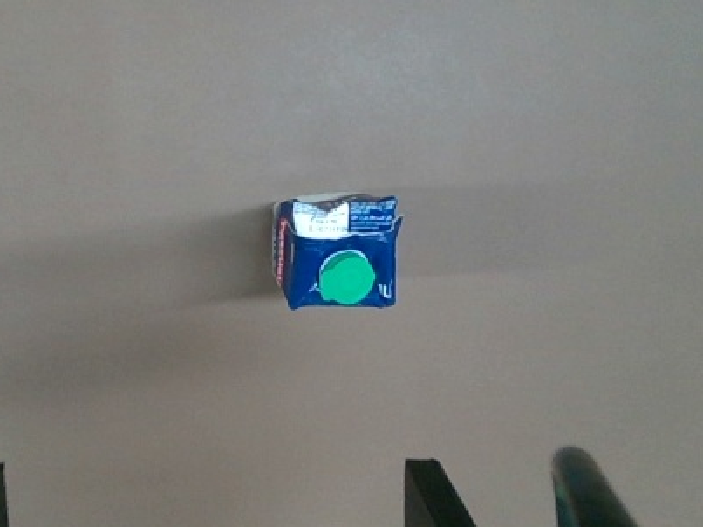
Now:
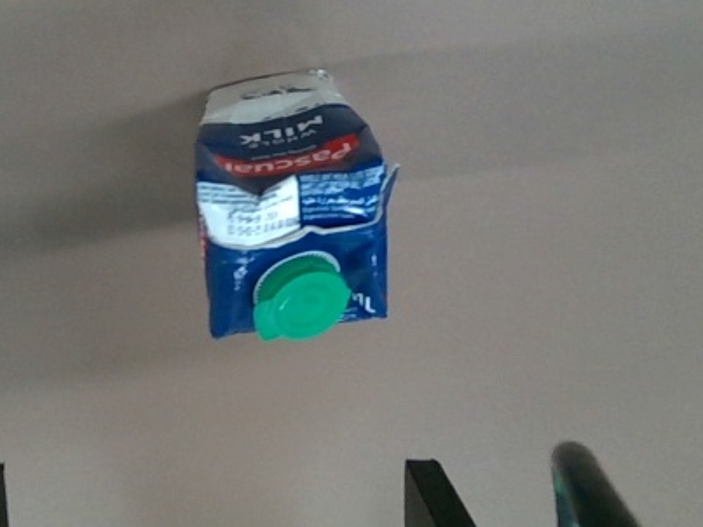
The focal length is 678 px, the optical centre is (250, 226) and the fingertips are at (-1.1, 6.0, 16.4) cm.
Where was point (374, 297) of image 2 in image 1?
[388, 285]
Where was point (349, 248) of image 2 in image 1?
[374, 252]
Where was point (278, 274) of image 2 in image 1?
[335, 258]
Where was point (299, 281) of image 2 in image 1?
[346, 262]
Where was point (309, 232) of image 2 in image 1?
[354, 234]
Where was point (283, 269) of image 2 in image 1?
[338, 256]
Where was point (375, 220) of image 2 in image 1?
[389, 231]
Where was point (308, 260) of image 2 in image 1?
[352, 253]
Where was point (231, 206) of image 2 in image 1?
[312, 215]
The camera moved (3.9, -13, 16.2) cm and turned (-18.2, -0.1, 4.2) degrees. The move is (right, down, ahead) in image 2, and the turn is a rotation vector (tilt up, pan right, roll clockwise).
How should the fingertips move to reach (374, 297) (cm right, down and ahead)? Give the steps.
Same point in image 1: (388, 285)
Lens distortion: small
Without the rotation = (388, 285) rotated by (18.2, 0.1, -4.2) degrees = (389, 56)
Disparity in y = 56 - 297 = -241 px
Pixels from centre = 56 - 226 = -170 px
Depth = (focal length * move down - pixels from centre * move ahead) / disparity = (678 * (-13) - (-170) * 16.2) / (-241) = (-8814 - (-2754)) / (-241) = -6060 / (-241) = 25.1 cm
Right of the camera = (x - centre x) * depth / focal length = (374 - 250) * 25.1 / 678 = 4.6 cm
Down from the camera = (y - centre y) * depth / focal length = (297 - 226) * 25.1 / 678 = 2.6 cm
From the fingertips = (right, down, depth) - fingertips = (4.6, 2.6, 25.1) - (-1.1, 6.0, 16.4) = (5.7, -3.4, 8.7) cm
Is that point where the fingertips would close? no
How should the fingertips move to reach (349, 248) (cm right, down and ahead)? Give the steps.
Same point in image 1: (374, 252)
Lens distortion: small
Without the rotation = (374, 252) rotated by (18.2, 0.1, -4.2) degrees = (374, 22)
Disparity in y = 22 - 248 = -226 px
Pixels from centre = 22 - 226 = -204 px
Depth = (focal length * move down - pixels from centre * move ahead) / disparity = (678 * (-13) - (-204) * 16.2) / (-226) = (-8814 - (-3304.8)) / (-226) = -5509.2 / (-226) = 24.4 cm
Right of the camera = (x - centre x) * depth / focal length = (349 - 250) * 24.4 / 678 = 3.6 cm
Down from the camera = (y - centre y) * depth / focal length = (248 - 226) * 24.4 / 678 = 0.8 cm
From the fingertips = (right, down, depth) - fingertips = (3.6, 0.8, 24.4) - (-1.1, 6.0, 16.4) = (4.7, -5.2, 8.0) cm
Is that point where the fingertips would close? no
